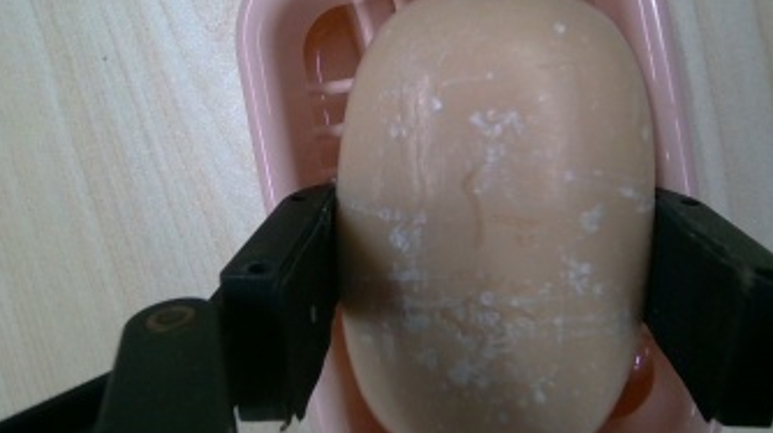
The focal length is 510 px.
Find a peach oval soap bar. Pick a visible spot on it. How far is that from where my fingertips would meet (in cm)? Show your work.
Where the fingertips would meet: pixel (476, 209), depth ≈ 11.2 cm
Peach oval soap bar: pixel (496, 163), depth ≈ 7.1 cm
Ahead = object depth − fingertip depth = 7.1 − 11.2 = -4.1 cm
Right of the fingertips ≈ 0.0 cm
Down from the fingertips ≈ -0.9 cm
Total distance = √(ahead² + right² + down²) = √((-4.1)² + 0.0² + (-0.9)²) = 4.2 cm
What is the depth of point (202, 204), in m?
0.14
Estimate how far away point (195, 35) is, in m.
0.14
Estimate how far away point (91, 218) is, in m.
0.14
